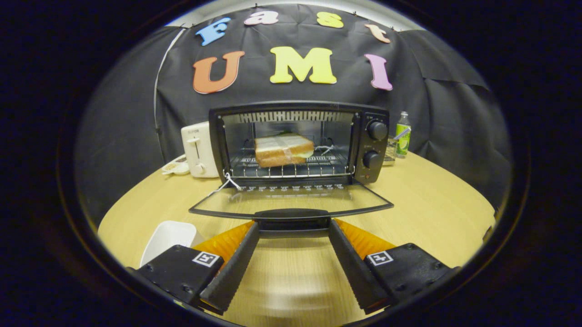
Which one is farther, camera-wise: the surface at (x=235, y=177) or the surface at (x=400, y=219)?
surface at (x=235, y=177)

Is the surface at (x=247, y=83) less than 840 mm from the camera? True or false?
True

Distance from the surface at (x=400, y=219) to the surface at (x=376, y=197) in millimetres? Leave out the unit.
79

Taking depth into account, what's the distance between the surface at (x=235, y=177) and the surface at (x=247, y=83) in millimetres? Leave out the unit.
580

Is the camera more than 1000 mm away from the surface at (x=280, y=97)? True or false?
False

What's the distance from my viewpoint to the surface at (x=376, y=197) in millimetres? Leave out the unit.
258

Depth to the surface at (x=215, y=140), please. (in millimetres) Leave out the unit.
234

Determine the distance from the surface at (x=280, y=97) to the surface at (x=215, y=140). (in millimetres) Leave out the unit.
508

